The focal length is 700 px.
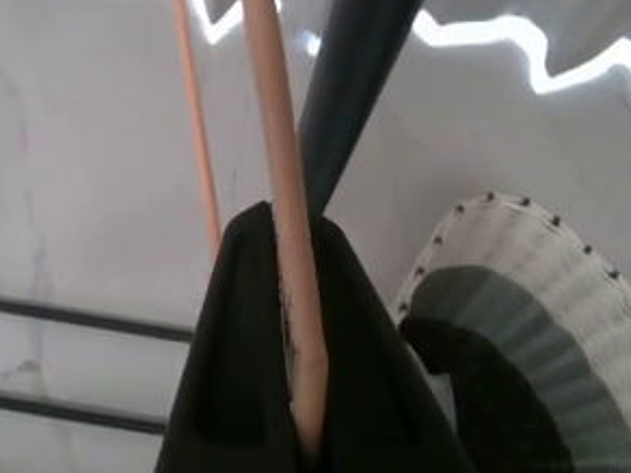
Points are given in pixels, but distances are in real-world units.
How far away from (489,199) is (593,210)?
0.567 meters

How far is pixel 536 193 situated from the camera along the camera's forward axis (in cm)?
123.0

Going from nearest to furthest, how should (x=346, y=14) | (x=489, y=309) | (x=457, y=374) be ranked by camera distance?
(x=346, y=14) < (x=489, y=309) < (x=457, y=374)

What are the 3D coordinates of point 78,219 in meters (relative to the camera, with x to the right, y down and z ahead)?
(-0.384, -0.028, 1.102)

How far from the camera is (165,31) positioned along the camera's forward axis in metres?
1.217

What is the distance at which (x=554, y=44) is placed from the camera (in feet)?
4.156

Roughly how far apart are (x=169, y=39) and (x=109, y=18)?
0.377 ft

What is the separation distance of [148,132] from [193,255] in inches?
8.96

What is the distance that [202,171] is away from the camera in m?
1.130

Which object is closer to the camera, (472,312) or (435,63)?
(472,312)

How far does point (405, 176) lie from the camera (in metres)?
1.207

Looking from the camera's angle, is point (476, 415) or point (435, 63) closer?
point (476, 415)

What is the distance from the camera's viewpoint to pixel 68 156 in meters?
1.129

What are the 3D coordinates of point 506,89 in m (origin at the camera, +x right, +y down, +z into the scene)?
(0.324, -0.254, 1.279)

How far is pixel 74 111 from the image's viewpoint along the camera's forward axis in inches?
45.33

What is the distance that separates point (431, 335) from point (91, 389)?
0.504 m

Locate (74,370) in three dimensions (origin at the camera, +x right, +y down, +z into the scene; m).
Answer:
(-0.368, 0.205, 1.033)

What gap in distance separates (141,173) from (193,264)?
0.581 ft

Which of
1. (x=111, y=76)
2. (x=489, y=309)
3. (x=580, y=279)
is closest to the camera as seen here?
(x=580, y=279)

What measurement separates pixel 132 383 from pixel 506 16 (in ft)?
2.874

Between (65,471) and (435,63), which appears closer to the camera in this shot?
(65,471)

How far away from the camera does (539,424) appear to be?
96.3cm

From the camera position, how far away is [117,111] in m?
1.163
